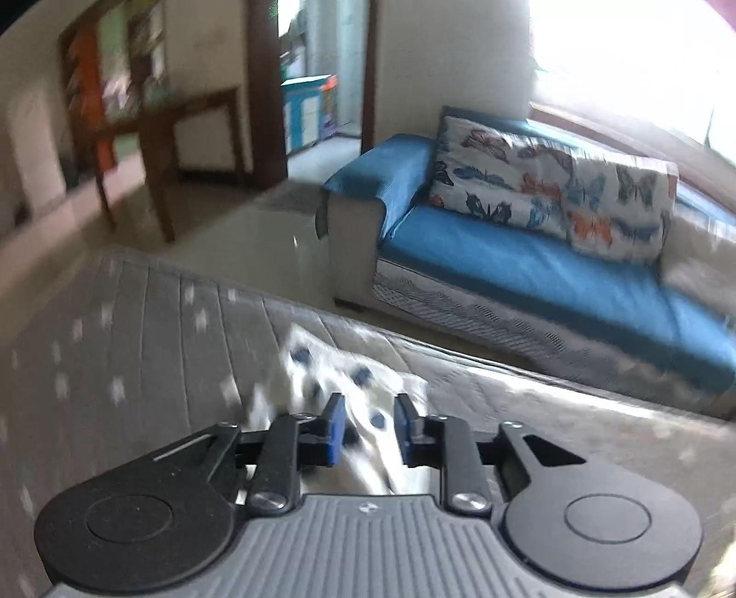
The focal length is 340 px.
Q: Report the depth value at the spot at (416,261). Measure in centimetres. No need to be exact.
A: The spot at (416,261) lies at roughly 106 centimeters from the camera.
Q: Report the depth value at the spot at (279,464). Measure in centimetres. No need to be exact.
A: The spot at (279,464) lies at roughly 7 centimeters from the camera.
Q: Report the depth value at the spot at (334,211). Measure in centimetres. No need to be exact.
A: The spot at (334,211) lies at roughly 107 centimeters from the camera.
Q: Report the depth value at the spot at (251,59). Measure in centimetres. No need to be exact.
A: The spot at (251,59) lies at roughly 154 centimeters from the camera.
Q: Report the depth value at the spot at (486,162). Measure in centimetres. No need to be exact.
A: The spot at (486,162) lies at roughly 125 centimeters from the camera.
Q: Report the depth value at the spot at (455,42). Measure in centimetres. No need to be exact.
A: The spot at (455,42) lies at roughly 117 centimeters from the camera.
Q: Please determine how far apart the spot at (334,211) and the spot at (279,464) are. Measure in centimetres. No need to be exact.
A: The segment joining the spot at (334,211) and the spot at (279,464) has a length of 108 centimeters.
